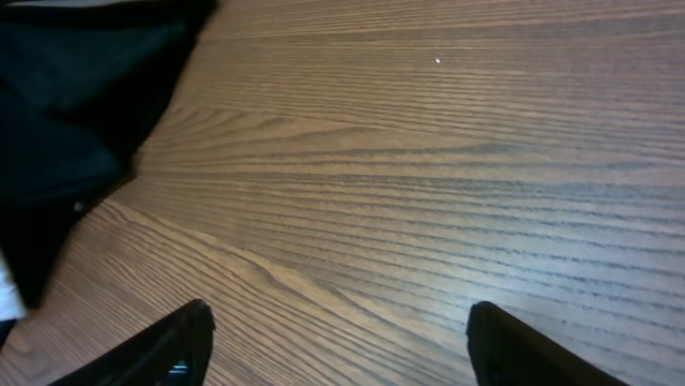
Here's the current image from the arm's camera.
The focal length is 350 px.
Depth estimate for pixel (110, 298), please. No need to be exact. 32 centimetres.
I'd like the distance from the camera to the black garment at (74, 97). No need to be exact. Depth: 34 centimetres.
If you stretched a string from pixel (657, 32) straight to the black garment at (74, 97), how long would it be? No need to be exact. approx 47 centimetres
What's the distance from my viewpoint to pixel (130, 291)? No need to be exact. 32 centimetres from the camera.
